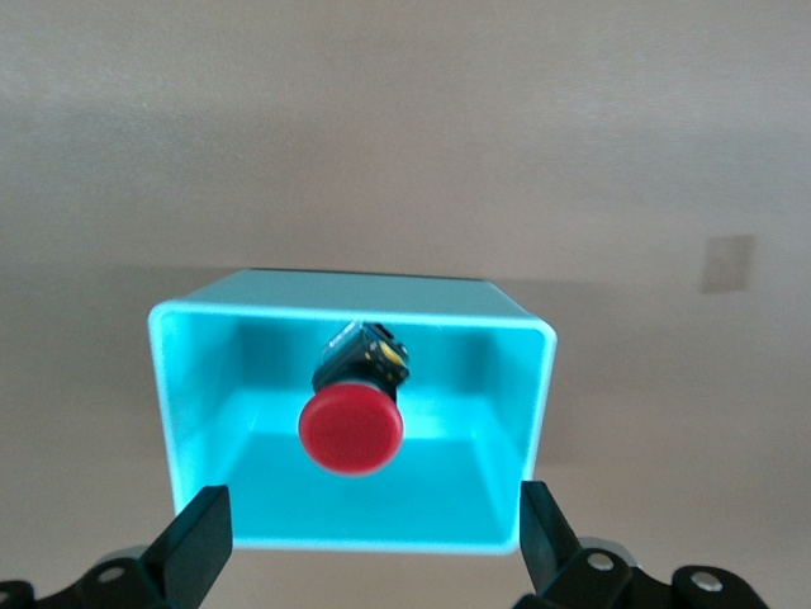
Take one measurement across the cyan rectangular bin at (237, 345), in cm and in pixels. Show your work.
Actual size ~ 14.2 cm
Edge pixels: (161, 407), (541, 415)
Size in pixels = sqrt((541 - 161)**2 + (415 - 407)**2) = 380 px
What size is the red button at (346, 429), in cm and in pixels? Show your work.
Actual size ~ 3.7 cm
Edge pixels: (299, 429), (402, 429)
Size in pixels = 402 - 299 = 103 px
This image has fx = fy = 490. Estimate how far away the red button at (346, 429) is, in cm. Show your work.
Distance = focal length * actual size / size in pixels = 490 * 3.7 / 103 = 17.6 cm
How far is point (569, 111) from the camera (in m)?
0.216
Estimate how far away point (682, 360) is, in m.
0.259
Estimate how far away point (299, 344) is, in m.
0.250
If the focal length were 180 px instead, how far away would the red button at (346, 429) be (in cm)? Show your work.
Distance = focal length * actual size / size in pixels = 180 * 3.7 / 103 = 6.5 cm
